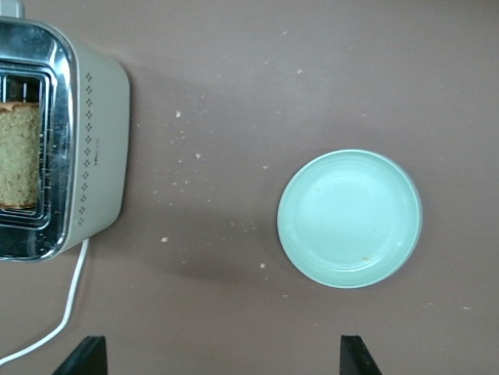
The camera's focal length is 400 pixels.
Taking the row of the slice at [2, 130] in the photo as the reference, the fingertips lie below it.
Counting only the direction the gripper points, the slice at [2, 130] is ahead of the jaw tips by 21.8 cm.
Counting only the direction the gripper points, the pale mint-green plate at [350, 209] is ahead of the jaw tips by 40.7 cm.
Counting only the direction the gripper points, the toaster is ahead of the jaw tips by 23.7 cm.
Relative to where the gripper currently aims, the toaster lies 21.0 cm to the left and 17.2 cm up.
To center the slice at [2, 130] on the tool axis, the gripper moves 22.5 cm to the left and 10.3 cm up.
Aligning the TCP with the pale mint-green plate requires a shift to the right.
